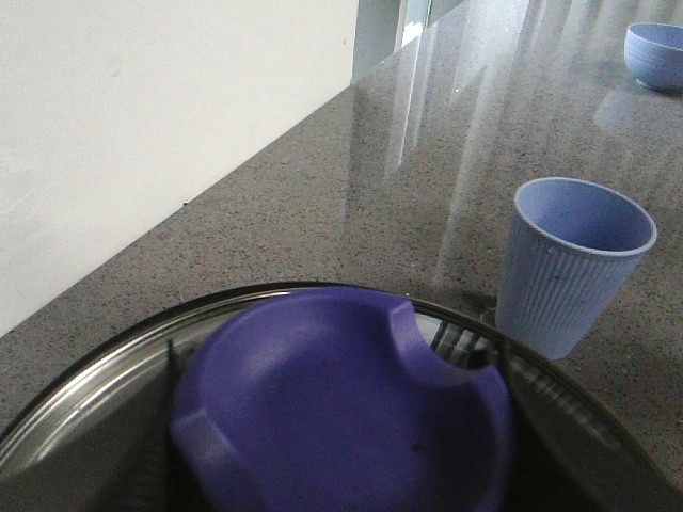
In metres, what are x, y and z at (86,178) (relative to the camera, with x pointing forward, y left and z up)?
(0.349, 0.168, 0.037)

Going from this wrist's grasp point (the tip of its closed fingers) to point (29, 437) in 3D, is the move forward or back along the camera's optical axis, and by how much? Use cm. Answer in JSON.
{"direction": "forward", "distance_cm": 2.6}

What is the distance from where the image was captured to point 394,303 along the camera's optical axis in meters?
0.114

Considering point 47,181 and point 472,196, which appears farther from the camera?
point 472,196

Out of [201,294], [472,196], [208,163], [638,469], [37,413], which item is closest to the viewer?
[638,469]

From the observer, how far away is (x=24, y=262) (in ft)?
1.091

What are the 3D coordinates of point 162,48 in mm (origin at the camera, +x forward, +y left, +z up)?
(370, 125, 130)

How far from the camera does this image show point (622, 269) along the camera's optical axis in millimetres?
305

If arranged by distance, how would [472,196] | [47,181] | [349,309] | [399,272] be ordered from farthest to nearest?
[472,196] > [399,272] > [47,181] > [349,309]

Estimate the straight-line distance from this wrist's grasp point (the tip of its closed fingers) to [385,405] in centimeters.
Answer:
2.0

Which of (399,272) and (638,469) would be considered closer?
(638,469)

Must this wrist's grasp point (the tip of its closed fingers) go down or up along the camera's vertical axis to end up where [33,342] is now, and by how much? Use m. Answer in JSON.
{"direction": "down", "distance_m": 0.035}

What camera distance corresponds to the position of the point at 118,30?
1.084ft

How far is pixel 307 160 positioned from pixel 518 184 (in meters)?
0.219

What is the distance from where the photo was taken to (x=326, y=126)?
1.988 feet

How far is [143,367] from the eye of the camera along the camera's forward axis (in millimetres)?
173

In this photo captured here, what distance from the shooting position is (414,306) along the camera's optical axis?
191mm

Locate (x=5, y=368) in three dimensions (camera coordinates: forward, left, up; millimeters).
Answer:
(319, 202, -81)

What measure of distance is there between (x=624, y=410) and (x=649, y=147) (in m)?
0.422

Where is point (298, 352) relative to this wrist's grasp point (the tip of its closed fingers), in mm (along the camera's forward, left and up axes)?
(-9, 9, 9)

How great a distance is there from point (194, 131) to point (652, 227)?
340mm

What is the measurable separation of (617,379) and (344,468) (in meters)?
0.327

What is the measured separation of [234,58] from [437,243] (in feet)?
0.781

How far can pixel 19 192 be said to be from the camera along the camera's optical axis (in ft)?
1.017

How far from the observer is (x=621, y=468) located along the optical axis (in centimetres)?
7.3

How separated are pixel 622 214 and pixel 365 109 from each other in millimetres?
373

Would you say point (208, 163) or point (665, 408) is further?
point (208, 163)
